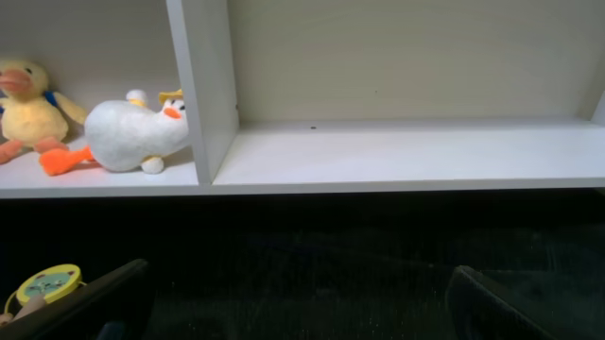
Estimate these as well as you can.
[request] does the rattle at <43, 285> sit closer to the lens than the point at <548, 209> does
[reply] Yes
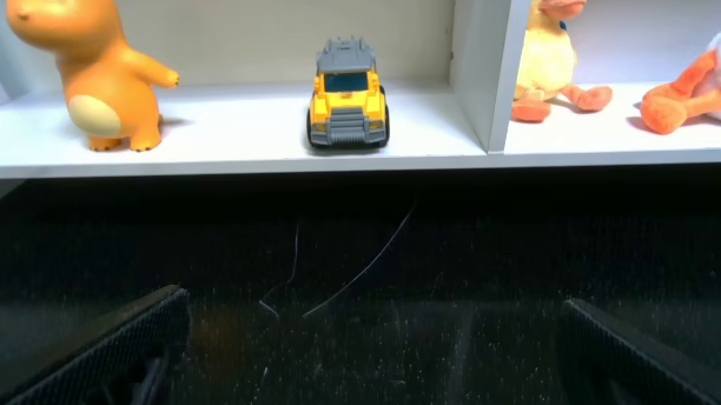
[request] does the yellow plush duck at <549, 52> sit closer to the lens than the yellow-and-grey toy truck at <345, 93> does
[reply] No
